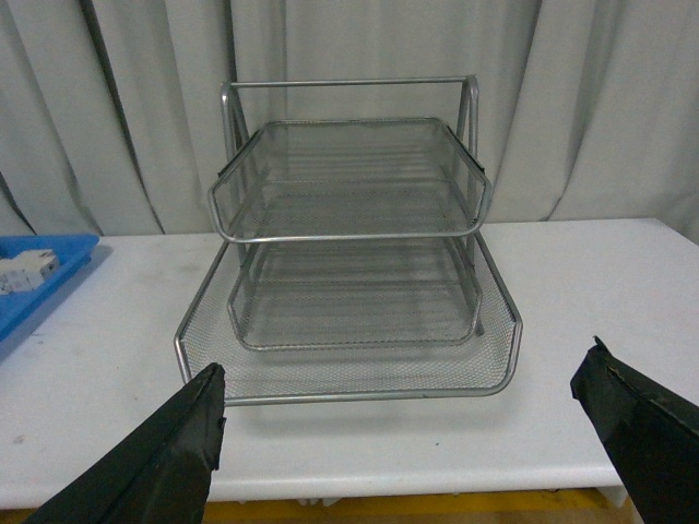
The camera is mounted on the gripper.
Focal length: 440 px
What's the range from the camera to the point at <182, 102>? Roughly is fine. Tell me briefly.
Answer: Measured from the camera, the point at <182, 102> is 25 in away.
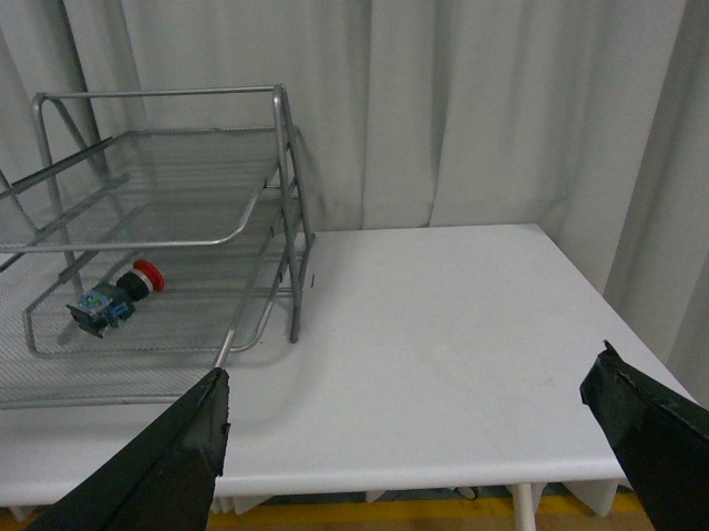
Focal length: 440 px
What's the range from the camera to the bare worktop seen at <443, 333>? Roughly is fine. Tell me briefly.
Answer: Measured from the camera, the bare worktop seen at <443, 333> is 21 in away.
